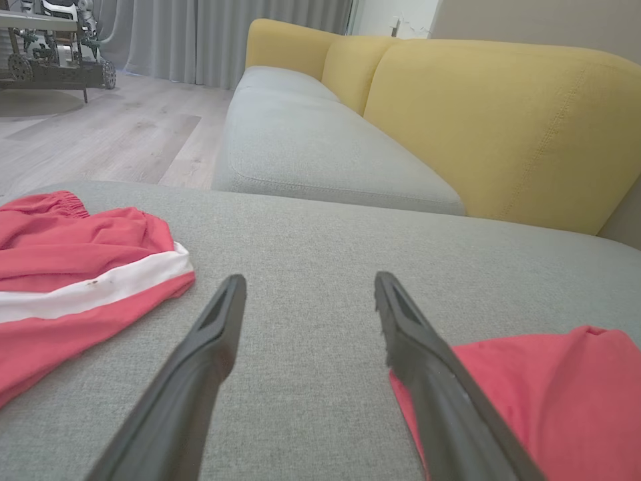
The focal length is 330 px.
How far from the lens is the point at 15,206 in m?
0.269

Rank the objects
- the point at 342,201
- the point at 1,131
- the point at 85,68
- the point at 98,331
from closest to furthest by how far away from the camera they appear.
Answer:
the point at 98,331, the point at 342,201, the point at 1,131, the point at 85,68

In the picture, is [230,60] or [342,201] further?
[230,60]

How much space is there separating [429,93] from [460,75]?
14.4 cm

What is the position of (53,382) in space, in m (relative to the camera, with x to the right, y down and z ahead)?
(-0.157, 0.084, 0.178)

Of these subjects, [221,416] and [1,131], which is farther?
[1,131]

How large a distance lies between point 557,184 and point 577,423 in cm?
63.9

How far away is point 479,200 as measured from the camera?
0.779m

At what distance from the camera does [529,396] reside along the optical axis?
0.199 m

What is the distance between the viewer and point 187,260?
26.0cm

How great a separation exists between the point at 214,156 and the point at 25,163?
762mm

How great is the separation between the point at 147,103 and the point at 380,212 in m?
2.434

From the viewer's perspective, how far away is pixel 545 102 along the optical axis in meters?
0.653

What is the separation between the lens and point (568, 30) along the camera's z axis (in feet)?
3.115

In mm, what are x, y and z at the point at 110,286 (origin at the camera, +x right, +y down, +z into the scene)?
(-148, 32, 221)

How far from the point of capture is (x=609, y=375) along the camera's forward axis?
0.730 feet

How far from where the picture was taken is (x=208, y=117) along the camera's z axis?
2277 mm
